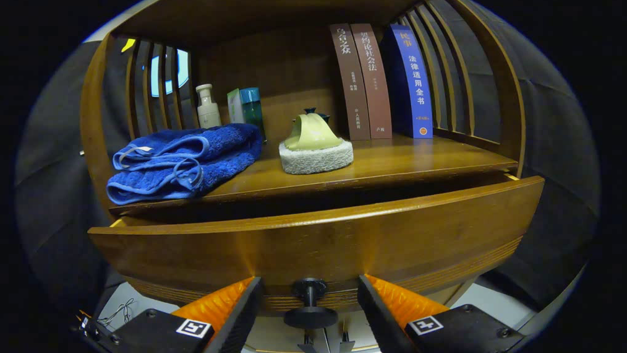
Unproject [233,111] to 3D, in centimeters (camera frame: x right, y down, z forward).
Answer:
(-16.0, -15.6, 37.0)

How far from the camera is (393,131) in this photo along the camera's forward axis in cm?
39.1

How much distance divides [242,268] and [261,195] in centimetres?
6.7

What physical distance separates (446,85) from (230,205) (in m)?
0.385

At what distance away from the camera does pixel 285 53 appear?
41.4 centimetres

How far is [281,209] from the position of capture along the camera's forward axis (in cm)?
16.3

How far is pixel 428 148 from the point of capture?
0.784ft

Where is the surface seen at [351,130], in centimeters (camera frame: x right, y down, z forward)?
(6.3, -8.8, 32.7)

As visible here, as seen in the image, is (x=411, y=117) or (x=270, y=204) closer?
(x=270, y=204)

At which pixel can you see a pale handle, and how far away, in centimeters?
(313, 135), 18.6 centimeters

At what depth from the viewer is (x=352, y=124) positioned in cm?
32.3

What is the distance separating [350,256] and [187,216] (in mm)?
154

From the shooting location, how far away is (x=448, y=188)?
0.513ft

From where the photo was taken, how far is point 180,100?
358 mm

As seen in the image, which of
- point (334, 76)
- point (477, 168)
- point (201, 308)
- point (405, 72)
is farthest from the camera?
point (334, 76)

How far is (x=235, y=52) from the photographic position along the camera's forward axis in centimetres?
40.6

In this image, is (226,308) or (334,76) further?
(334,76)

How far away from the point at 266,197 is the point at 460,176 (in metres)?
0.176
